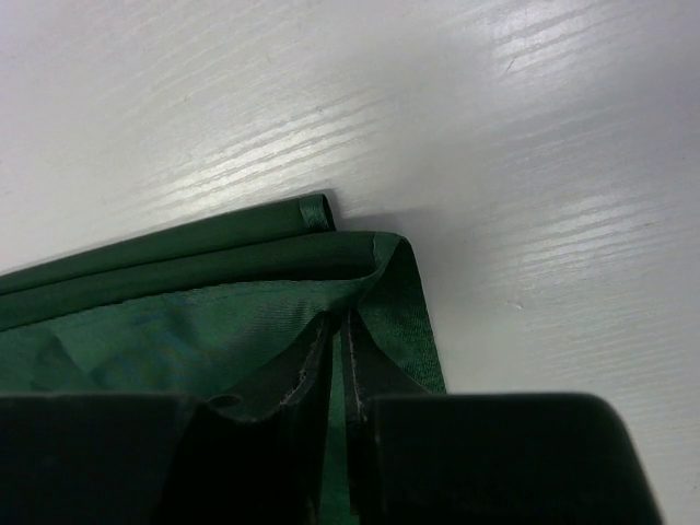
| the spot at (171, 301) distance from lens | 0.168 m. |
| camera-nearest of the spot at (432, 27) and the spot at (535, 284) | The spot at (432, 27). |
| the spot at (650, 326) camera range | 0.146 m. |
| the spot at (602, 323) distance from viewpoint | 0.149 m. |
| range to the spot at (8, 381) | 0.205 m. |
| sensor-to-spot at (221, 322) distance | 0.168 m. |
